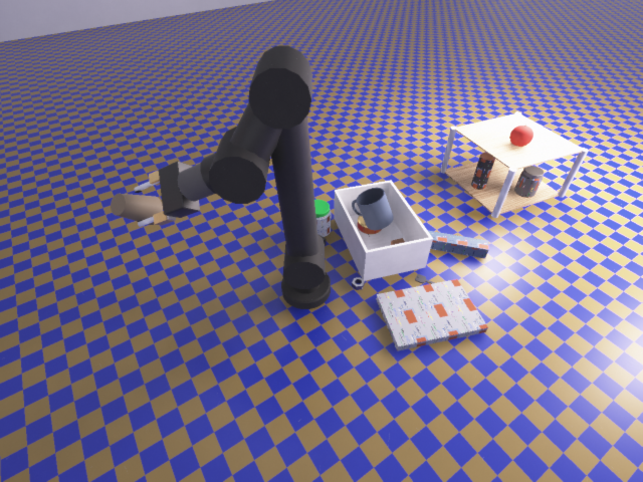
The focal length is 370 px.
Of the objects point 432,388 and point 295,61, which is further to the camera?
point 432,388

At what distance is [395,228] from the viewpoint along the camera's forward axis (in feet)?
4.12

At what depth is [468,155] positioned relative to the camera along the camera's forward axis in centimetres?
159.6

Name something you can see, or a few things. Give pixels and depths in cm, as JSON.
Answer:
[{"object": "box", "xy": [459, 244], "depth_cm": 114.4}, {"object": "book", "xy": [429, 314], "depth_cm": 98.0}, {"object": "mug", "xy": [376, 211], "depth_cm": 112.5}, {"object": "jar", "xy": [528, 181], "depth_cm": 131.7}]

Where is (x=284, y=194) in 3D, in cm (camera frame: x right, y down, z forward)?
(-7.8, -10.0, 79.4)

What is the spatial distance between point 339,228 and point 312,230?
391 mm

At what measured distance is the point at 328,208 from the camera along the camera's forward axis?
3.870ft

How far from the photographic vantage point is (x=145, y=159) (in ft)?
5.28

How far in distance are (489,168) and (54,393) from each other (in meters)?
1.45

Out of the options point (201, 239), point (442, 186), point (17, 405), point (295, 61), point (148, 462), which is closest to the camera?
point (295, 61)

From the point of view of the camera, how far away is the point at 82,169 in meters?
1.56

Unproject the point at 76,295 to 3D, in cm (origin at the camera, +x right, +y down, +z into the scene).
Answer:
(-70.4, 15.8, 107.0)

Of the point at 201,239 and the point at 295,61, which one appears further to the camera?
the point at 201,239

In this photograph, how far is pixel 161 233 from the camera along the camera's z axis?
1259 millimetres

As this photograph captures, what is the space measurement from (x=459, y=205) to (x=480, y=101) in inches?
37.47

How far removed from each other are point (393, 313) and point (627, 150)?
142.0 centimetres

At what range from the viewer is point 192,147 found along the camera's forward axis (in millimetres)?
1679

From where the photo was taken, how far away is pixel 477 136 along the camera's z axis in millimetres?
1328
